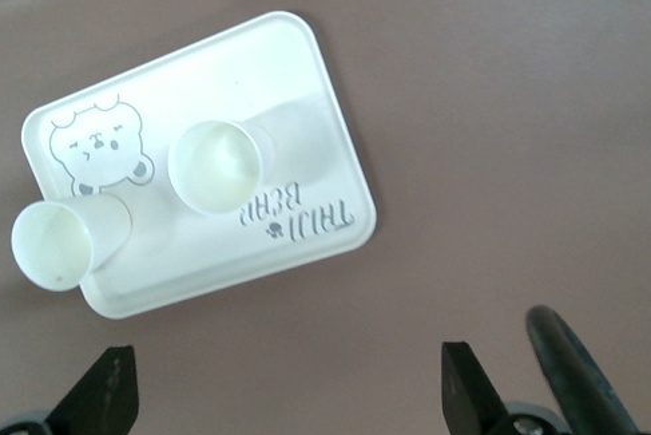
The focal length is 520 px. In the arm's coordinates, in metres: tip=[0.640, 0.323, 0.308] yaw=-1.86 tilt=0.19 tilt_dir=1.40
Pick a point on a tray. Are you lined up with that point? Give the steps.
Tray: at (293, 67)
Going straight down, the gripper lands at: (371, 181)
Offset right in the image ≈ -0.068 m
Offset up in the image ≈ 0.102 m
Image right, in the arm's axes = (cos(yaw), sin(yaw)) = (cos(-1.86), sin(-1.86)) = (-0.285, -0.958)
Image up, in the arm's axes = (-sin(yaw), cos(yaw)) = (0.958, -0.285)
Move = offset right × image right + offset up × image up = -0.068 × (-0.285, -0.958) + 0.102 × (0.958, -0.285) = (0.117, 0.036) m
Target = tip + move = (0.640, 0.323) + (0.117, 0.036) = (0.757, 0.359) m
Distance to move = √(0.117² + 0.036²) = 0.122 m
Lined up (within 0.02 m)? 0.122 ≥ 0.02, so no
